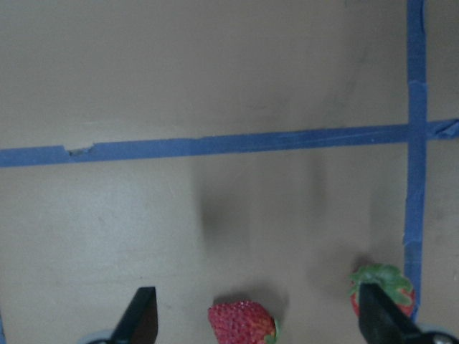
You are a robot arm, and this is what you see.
Vertically, in the tool's frame, how far is it from the tool tip's line to the strawberry at 242,322, in meters? A rough figure will do.
0.02 down
How far ahead, along the approach direction, is the strawberry at 242,322 from the gripper fingers, in meters? A rough figure will do. Digits only.
0.01
